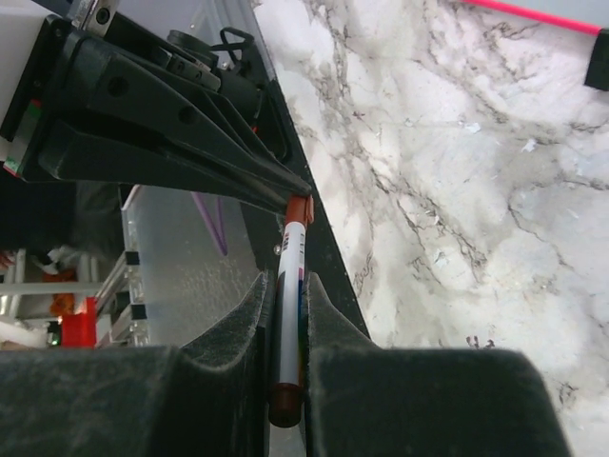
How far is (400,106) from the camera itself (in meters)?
0.309

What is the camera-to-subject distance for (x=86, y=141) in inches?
5.38

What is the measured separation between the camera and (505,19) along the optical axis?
248 millimetres

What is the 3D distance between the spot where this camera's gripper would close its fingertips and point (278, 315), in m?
0.032

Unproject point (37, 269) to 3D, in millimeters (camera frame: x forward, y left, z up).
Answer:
(1863, 1364, -195)

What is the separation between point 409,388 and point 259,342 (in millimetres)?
56

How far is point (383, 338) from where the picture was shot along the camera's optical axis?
0.307 meters

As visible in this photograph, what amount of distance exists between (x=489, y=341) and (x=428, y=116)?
169 millimetres

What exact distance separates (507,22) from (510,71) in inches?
1.36

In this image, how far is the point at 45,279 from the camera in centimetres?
187.4

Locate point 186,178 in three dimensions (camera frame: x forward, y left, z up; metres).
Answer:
(0.175, 0.057, 0.025)

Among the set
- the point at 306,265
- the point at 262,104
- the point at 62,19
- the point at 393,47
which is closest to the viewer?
the point at 62,19

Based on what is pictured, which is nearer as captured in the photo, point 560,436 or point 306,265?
point 560,436

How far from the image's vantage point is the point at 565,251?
215mm

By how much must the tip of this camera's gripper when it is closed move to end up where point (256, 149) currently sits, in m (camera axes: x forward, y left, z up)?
(0.061, 0.023, 0.065)

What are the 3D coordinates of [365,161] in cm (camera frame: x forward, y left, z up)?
(33.3, -5.2, 6.2)

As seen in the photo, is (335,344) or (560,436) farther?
(335,344)

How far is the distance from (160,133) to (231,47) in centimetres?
39.9

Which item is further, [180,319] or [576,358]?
[180,319]

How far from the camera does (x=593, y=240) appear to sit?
205 millimetres

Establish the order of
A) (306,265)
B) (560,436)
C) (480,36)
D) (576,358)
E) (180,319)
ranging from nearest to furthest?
(560,436)
(576,358)
(480,36)
(306,265)
(180,319)

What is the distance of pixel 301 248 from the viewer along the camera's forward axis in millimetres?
164

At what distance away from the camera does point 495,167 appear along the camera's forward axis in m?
0.248

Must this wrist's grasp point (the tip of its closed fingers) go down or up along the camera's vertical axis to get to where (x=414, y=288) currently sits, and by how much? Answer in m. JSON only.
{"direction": "down", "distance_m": 0.025}

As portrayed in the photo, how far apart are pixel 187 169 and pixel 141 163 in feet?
0.069

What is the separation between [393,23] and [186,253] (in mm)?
450

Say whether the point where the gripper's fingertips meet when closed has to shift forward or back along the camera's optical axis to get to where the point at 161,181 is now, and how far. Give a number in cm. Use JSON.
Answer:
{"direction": "forward", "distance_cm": 2.0}
